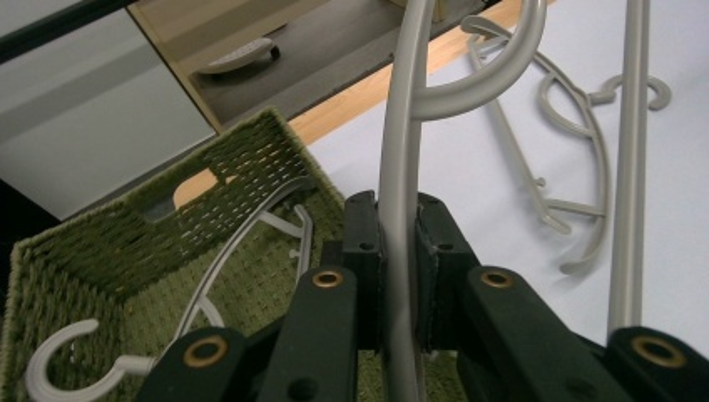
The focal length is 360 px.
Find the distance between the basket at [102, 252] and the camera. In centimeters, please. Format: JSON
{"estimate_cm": 35.3}

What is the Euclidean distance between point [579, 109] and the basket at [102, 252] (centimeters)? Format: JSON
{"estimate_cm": 52.7}

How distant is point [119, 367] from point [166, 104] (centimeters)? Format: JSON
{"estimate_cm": 126.6}

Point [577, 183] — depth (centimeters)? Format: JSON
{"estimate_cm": 35.5}

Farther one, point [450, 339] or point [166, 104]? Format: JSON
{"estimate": "point [166, 104]"}

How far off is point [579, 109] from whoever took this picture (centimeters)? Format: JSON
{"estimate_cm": 40.8}

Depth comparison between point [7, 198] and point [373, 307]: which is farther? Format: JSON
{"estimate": "point [7, 198]"}

